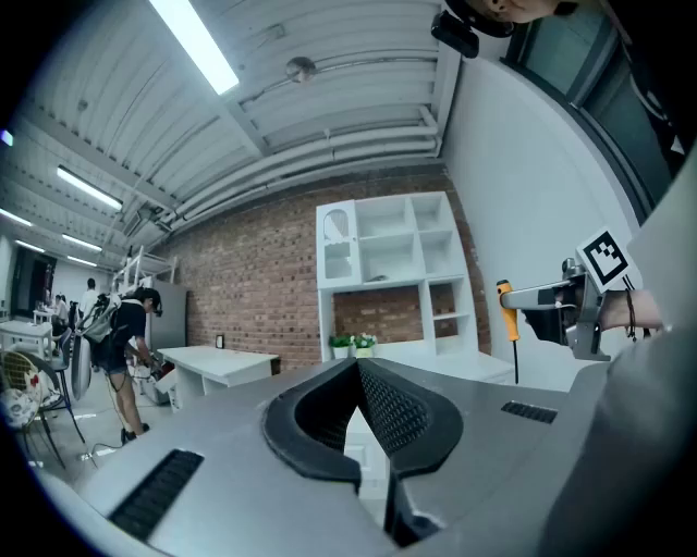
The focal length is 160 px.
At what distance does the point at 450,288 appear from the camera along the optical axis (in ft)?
3.939

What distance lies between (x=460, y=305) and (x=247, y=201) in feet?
8.261

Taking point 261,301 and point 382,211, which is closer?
point 382,211

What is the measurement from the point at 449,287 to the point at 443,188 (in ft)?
3.297

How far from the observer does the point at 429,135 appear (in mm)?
1183

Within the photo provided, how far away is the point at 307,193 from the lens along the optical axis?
1640 millimetres

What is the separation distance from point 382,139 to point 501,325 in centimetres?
195.2

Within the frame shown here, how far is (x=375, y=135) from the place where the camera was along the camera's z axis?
3.727ft

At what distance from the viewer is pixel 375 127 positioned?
1.365 metres

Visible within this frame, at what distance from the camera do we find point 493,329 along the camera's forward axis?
1.064m

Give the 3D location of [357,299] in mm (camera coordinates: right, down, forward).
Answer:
(50, 182, 1331)

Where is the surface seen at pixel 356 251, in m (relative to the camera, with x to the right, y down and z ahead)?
(0.033, -0.169, 1.074)

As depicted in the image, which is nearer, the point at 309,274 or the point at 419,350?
the point at 419,350

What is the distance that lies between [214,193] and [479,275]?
3046 mm

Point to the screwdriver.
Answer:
(506, 314)

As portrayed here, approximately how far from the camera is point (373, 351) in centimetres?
110.7

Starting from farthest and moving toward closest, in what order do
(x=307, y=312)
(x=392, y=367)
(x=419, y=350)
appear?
(x=307, y=312)
(x=419, y=350)
(x=392, y=367)

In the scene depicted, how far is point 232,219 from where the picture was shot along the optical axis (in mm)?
1774
